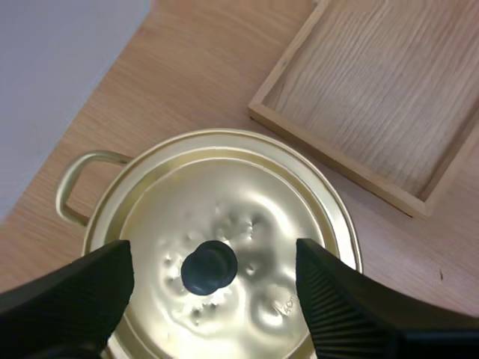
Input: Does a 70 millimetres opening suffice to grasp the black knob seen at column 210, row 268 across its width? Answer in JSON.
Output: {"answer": true}
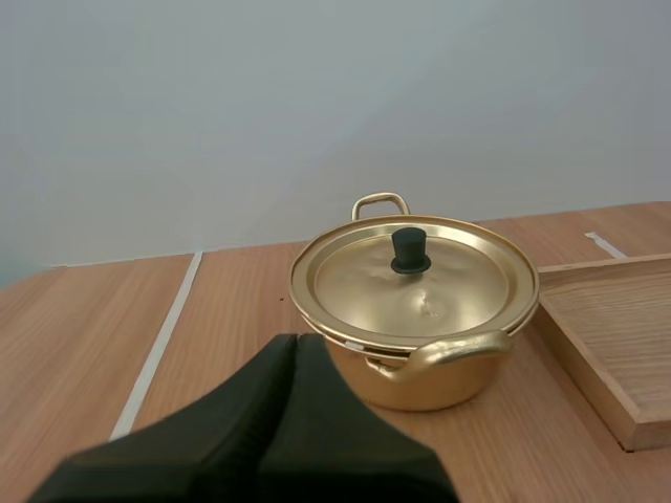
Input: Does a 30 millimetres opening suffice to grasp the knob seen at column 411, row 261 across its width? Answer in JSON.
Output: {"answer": true}
